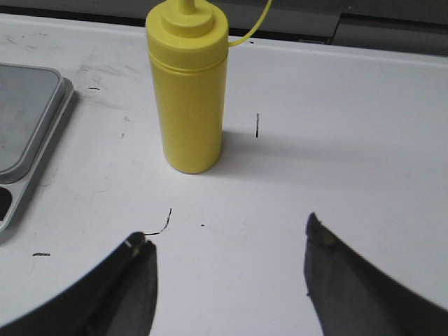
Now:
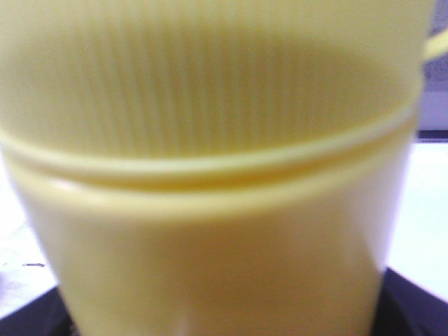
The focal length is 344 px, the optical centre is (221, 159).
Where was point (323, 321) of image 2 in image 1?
on the gripper
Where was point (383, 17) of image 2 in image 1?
out of view
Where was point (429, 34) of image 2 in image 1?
out of view
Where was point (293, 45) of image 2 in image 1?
out of view
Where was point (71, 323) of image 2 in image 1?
on the gripper
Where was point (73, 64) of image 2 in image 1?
out of view
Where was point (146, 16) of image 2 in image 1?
out of view
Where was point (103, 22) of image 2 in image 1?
out of view
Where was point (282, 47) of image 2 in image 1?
out of view
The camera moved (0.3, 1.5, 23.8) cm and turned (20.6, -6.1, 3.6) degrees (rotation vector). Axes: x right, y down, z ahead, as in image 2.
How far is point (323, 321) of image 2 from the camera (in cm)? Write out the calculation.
In image 1: it moves with the camera, so can't triangulate
Depth by eye ≈ 8.1 cm
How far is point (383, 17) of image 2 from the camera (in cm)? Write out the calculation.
In image 1: out of view, so can't triangulate
Depth by eye ≈ 19.3 cm
